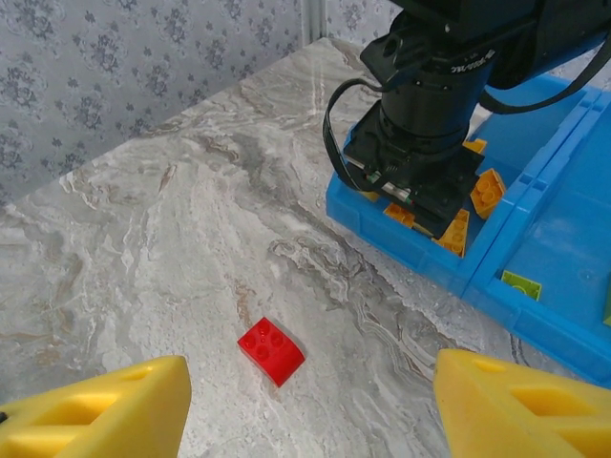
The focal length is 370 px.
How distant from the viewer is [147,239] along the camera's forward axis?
16.20 inches

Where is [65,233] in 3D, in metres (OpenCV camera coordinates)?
(-0.277, 0.004, 0.423)

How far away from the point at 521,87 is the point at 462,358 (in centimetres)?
40.9

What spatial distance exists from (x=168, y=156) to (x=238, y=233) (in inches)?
7.06

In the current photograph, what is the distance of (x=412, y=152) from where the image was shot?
24.0 centimetres

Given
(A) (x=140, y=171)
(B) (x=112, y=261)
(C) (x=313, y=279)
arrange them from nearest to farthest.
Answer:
(C) (x=313, y=279), (B) (x=112, y=261), (A) (x=140, y=171)

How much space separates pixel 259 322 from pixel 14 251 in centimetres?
30.3

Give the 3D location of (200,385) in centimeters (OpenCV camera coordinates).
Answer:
(-8.7, 12.9, 30.5)

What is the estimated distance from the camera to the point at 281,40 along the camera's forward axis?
0.732 m

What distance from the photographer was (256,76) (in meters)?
0.639

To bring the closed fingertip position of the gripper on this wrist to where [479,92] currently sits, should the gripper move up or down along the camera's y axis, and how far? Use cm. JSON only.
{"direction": "up", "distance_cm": 11.0}

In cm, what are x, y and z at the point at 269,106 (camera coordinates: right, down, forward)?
(-5.7, -19.0, 57.5)

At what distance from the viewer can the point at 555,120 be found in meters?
0.390

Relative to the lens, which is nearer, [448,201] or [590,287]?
[448,201]

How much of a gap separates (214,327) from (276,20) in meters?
0.605

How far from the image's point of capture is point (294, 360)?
303 mm

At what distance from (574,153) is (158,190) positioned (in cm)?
43.9

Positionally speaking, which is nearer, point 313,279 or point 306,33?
point 313,279

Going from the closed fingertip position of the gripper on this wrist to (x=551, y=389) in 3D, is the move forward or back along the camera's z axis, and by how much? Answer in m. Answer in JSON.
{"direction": "back", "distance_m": 0.023}

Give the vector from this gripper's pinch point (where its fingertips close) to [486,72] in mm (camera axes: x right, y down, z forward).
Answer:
(90, -115, 95)

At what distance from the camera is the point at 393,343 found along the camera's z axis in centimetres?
32.0

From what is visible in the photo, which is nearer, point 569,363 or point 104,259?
point 569,363

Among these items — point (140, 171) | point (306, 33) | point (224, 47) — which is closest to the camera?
point (140, 171)

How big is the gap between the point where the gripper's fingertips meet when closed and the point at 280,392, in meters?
0.227

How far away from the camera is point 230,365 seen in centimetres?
31.5

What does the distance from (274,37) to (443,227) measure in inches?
23.31

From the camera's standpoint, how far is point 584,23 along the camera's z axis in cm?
19.2
